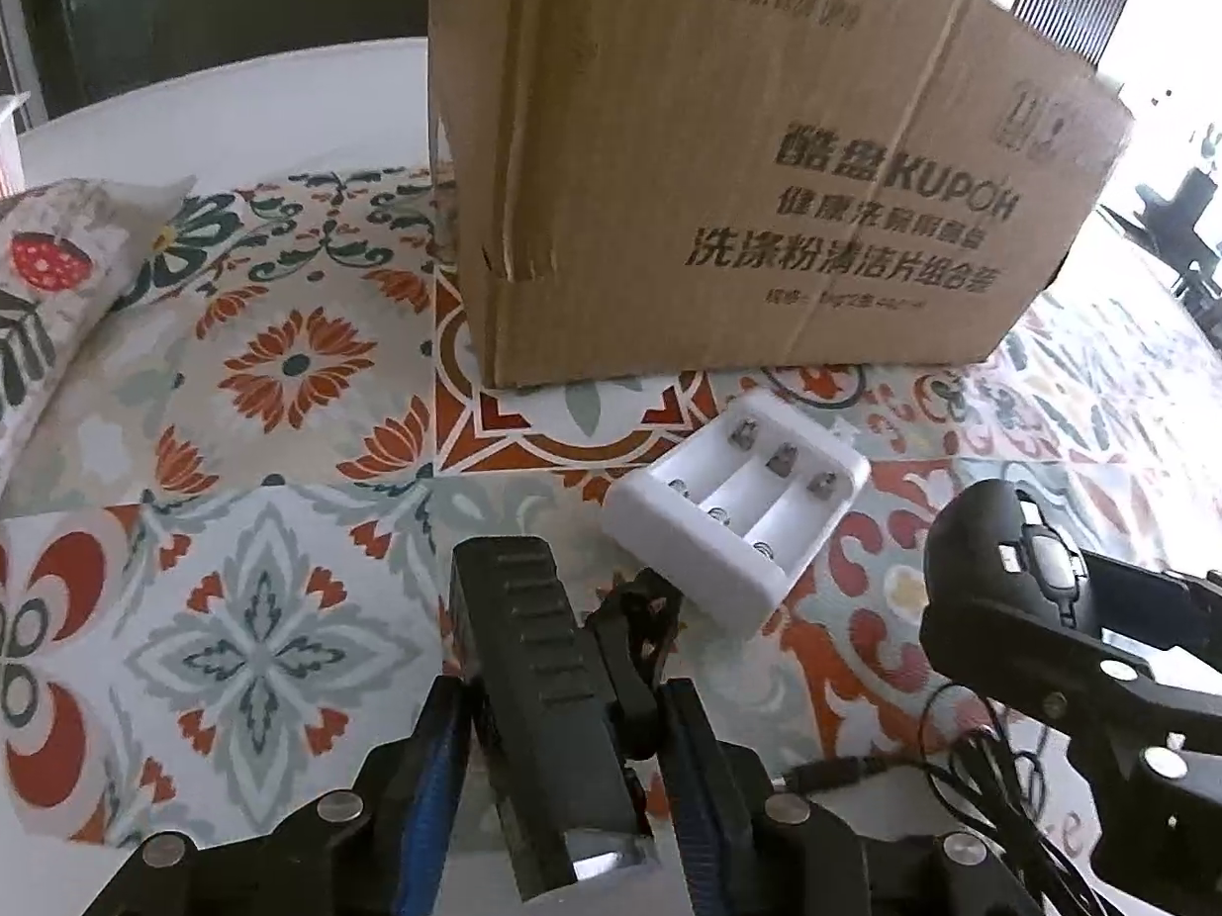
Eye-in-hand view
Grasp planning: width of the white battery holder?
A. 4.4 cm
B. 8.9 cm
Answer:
A.
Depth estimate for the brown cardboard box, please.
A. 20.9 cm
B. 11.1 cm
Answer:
B.
